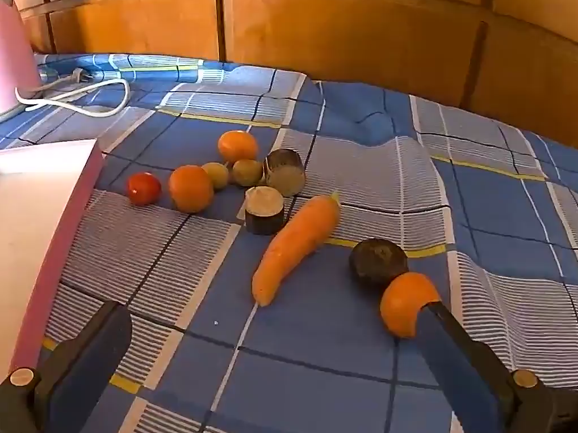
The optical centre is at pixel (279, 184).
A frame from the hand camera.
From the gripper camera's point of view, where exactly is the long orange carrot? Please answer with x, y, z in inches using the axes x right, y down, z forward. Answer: (1.3, 0.6, 9.8)
